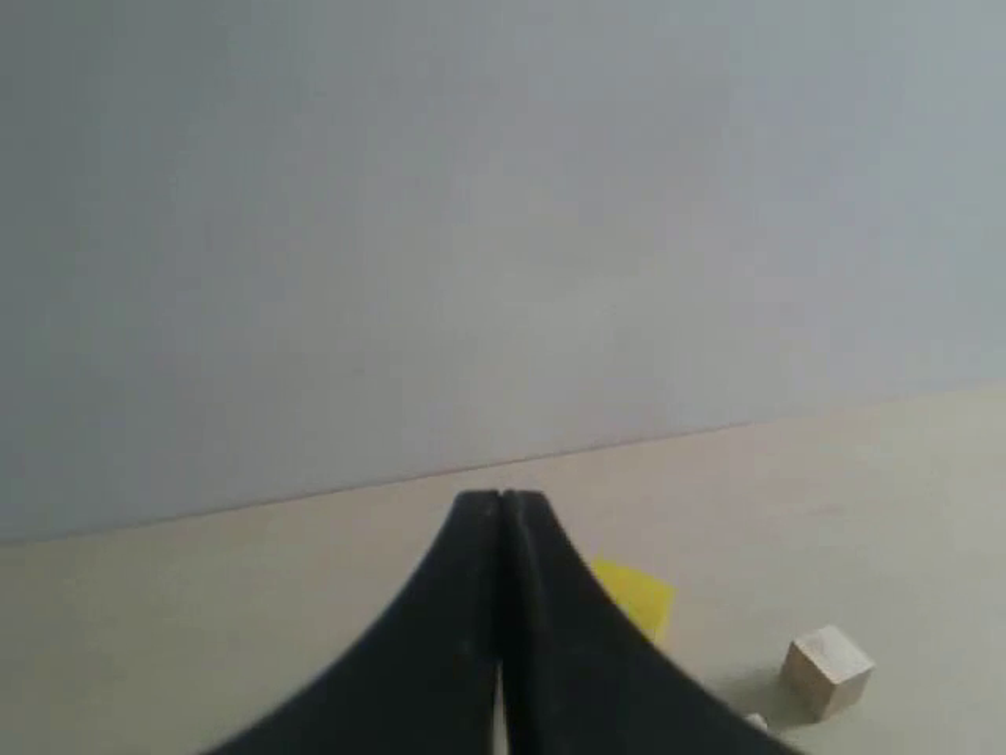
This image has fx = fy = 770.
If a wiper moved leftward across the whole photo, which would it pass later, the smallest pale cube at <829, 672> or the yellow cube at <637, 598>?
The yellow cube.
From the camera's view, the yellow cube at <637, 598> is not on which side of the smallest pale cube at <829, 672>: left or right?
Right.
